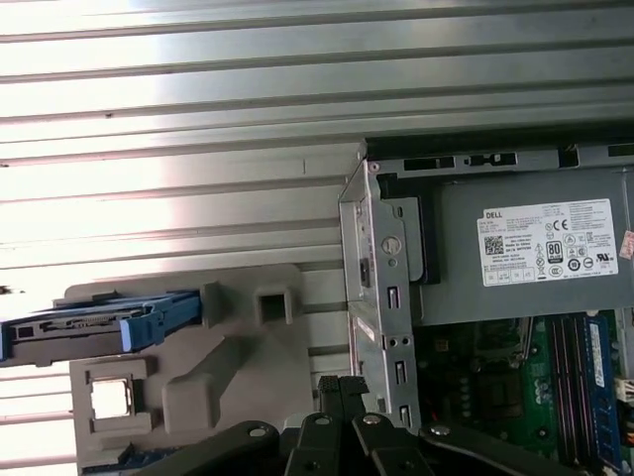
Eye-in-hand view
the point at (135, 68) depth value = 37.8 cm.
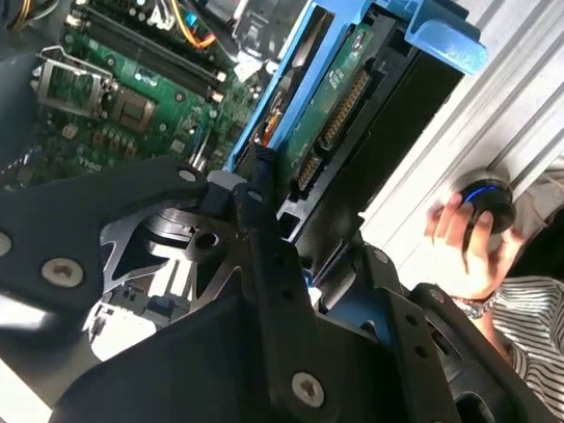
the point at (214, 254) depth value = 11.3 cm.
